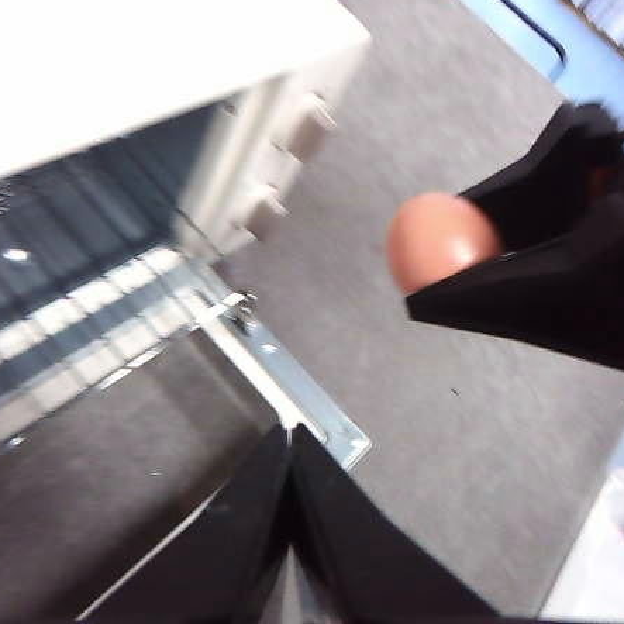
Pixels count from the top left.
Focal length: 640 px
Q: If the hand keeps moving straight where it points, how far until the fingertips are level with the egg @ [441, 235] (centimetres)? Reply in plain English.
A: The remaining forward travel before the fingers are even with the egg @ [441, 235] is 11.5cm.
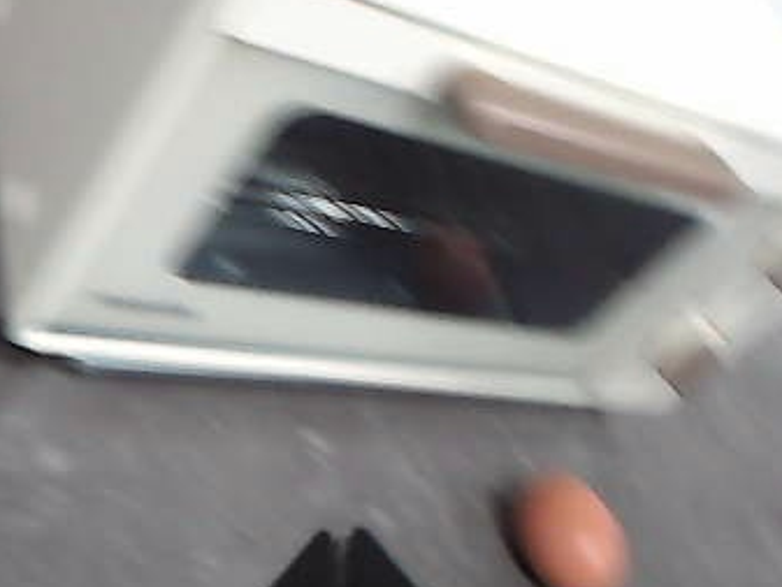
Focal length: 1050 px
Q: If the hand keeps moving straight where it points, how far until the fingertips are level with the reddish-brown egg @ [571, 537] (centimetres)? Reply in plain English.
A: The remaining forward travel before the fingers are even with the reddish-brown egg @ [571, 537] is 30.2cm.
